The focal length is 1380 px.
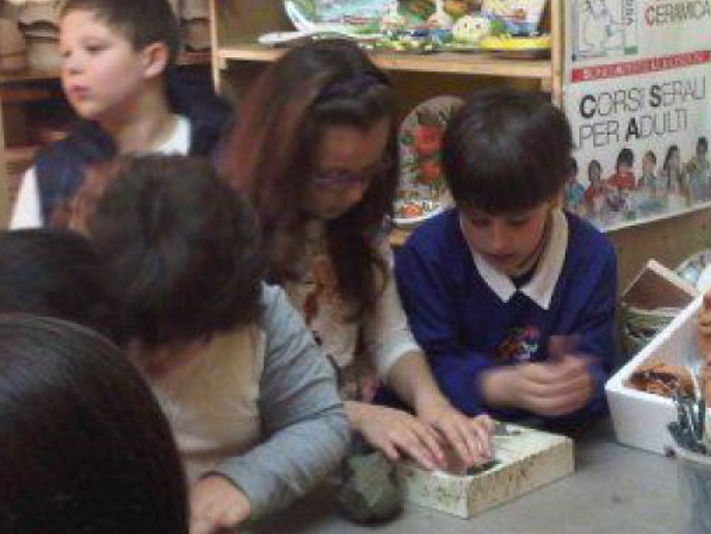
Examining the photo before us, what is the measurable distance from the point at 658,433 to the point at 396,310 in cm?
33

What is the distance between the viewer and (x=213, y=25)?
2139 mm

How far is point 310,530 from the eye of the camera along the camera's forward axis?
130 centimetres

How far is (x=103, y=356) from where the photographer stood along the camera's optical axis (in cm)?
67

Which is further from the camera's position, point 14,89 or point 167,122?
point 14,89

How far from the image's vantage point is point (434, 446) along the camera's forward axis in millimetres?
1371

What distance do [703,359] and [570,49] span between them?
16.2 inches

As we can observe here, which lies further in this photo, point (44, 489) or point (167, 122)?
point (167, 122)

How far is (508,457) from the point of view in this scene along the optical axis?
136 cm

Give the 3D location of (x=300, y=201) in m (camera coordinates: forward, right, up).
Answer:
(1.49, -0.06, 0.07)

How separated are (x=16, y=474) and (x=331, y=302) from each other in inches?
37.1

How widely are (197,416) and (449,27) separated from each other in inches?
35.3

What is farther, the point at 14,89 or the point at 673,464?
the point at 14,89

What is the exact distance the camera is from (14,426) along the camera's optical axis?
637 millimetres

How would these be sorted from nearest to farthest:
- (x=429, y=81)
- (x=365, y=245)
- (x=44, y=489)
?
1. (x=44, y=489)
2. (x=365, y=245)
3. (x=429, y=81)

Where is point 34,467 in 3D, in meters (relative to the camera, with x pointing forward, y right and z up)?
(0.64, -0.15, -0.09)

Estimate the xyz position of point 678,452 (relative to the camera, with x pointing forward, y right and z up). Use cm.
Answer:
(125, 29, -17)

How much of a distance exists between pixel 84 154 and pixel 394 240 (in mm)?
439

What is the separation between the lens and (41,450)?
2.09ft

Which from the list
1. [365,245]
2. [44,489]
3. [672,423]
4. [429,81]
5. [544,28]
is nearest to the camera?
[44,489]

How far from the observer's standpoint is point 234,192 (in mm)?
1202

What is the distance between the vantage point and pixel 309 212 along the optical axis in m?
1.51

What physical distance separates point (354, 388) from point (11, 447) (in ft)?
3.24
